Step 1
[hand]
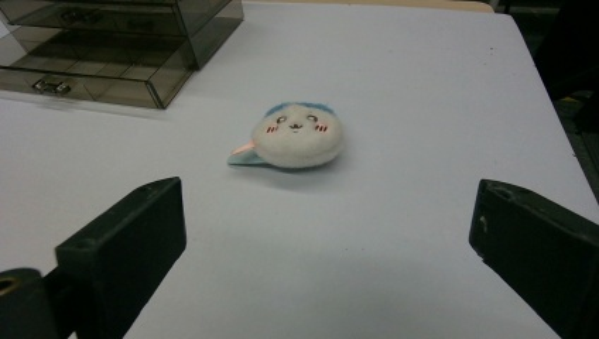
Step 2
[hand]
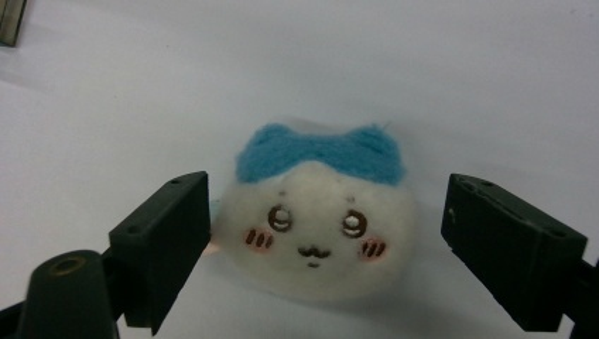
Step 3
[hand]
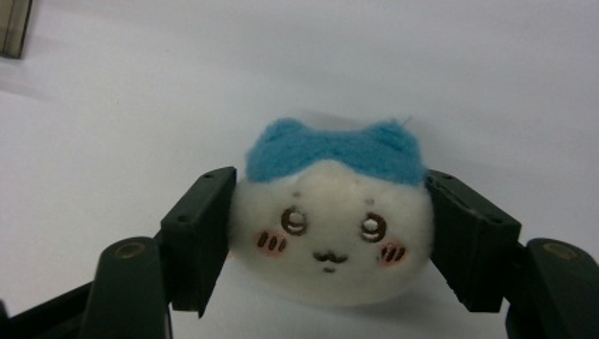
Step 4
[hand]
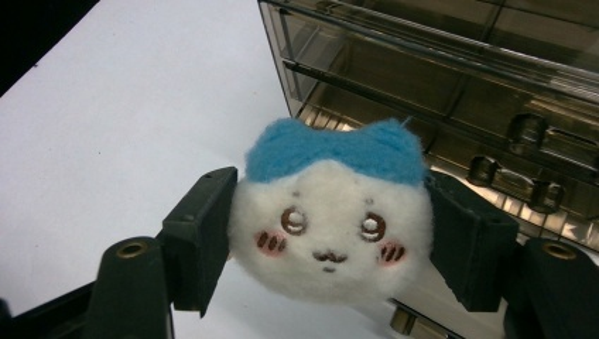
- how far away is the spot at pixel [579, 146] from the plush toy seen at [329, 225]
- 3.5 inches.
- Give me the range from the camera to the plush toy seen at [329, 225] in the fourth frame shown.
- 2.6 inches.
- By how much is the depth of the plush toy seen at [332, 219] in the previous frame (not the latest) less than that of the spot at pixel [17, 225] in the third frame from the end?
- 2.3 inches.
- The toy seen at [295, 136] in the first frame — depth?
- 7.8 inches.
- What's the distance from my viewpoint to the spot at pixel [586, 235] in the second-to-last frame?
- 4.3 inches.
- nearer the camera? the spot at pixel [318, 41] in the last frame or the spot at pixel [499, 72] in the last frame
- The spot at pixel [499, 72] in the last frame.
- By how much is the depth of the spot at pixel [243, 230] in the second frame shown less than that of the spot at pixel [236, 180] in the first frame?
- 5.2 inches.
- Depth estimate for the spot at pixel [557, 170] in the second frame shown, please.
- 4.5 inches.
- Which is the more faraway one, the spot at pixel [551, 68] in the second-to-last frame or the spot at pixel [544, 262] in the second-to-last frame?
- The spot at pixel [551, 68] in the second-to-last frame.
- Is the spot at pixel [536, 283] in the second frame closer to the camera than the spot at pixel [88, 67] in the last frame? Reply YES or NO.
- YES.
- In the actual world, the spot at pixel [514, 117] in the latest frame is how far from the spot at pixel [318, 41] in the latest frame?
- 3.0 inches.
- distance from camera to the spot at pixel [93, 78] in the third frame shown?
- 5.0 inches.
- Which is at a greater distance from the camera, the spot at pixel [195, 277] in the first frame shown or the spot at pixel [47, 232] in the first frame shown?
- The spot at pixel [47, 232] in the first frame shown.
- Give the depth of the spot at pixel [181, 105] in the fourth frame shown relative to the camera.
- 9.2 inches.
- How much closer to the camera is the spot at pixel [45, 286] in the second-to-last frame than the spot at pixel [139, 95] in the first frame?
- 5.9 inches.
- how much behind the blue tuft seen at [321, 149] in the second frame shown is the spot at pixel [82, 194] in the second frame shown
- 1.4 inches.
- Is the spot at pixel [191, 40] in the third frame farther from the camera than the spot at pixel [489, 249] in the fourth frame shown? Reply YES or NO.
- YES.
